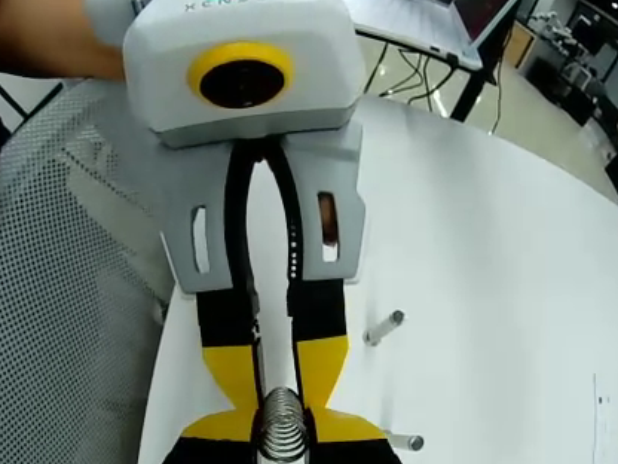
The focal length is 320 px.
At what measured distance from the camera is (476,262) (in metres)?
0.341

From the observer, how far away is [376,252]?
1.056 feet

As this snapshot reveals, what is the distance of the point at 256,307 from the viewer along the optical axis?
5.15 inches

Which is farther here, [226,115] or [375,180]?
[375,180]

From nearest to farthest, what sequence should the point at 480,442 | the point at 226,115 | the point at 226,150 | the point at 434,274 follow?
the point at 226,115 → the point at 226,150 → the point at 480,442 → the point at 434,274

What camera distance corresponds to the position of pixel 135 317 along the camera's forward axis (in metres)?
0.254

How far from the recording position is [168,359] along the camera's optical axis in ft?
0.742

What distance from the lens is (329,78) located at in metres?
0.078

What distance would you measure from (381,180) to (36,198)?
359mm

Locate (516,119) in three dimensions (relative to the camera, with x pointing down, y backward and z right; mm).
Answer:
(-1135, -2411, 2000)

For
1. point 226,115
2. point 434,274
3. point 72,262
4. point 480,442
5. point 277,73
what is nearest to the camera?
point 277,73

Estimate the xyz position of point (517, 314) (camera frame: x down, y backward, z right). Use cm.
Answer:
(8.8, -31.2, 25.7)

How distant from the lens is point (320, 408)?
10.1 cm

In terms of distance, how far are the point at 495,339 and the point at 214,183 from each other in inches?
12.79

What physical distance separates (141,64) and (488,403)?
0.357 m

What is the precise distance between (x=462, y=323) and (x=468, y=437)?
0.387 feet

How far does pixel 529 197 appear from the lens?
45.0cm

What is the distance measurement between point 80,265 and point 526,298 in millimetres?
480

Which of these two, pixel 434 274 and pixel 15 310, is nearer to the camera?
pixel 15 310

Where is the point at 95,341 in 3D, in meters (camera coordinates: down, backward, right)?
(0.085, -0.201, -0.172)

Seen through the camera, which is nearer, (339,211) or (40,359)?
(339,211)

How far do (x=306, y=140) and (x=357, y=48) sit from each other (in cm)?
5.0

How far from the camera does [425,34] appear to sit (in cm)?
34.6
